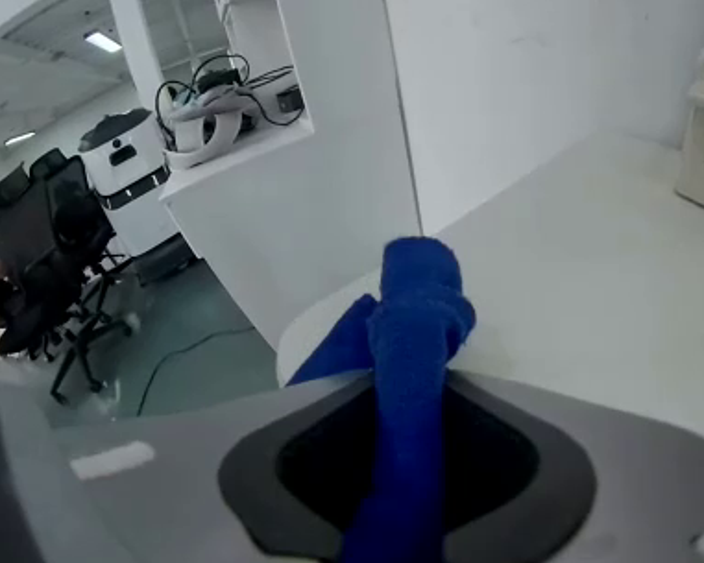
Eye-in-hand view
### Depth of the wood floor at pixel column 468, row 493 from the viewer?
I can't spot any wood floor.

### Quick one: depth of the blue cloth at pixel column 416, row 314?
0.091 m

